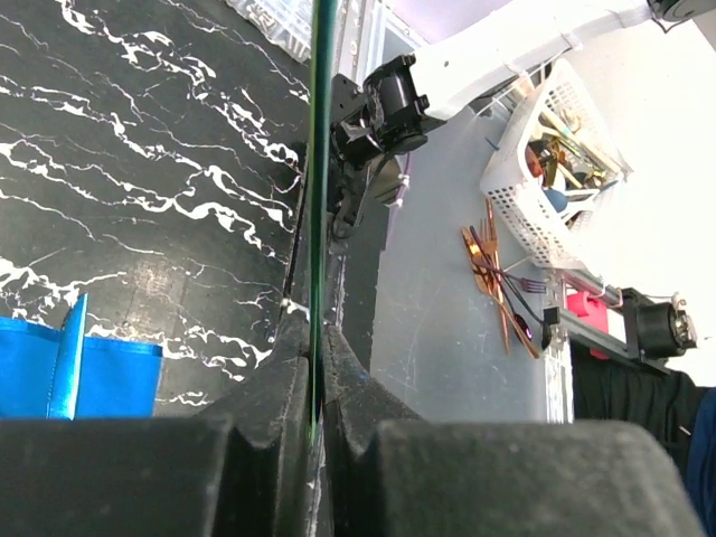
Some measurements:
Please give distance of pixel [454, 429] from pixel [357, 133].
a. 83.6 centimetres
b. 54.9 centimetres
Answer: b.
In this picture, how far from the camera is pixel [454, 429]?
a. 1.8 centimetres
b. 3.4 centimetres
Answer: b.
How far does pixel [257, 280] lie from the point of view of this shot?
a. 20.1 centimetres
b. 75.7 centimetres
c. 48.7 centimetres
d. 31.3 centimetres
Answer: c.
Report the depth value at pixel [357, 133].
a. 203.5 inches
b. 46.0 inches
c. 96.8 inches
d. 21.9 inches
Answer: d.
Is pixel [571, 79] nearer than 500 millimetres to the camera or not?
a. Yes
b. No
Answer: b.
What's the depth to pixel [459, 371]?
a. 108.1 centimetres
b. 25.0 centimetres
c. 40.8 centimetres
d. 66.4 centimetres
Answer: d.
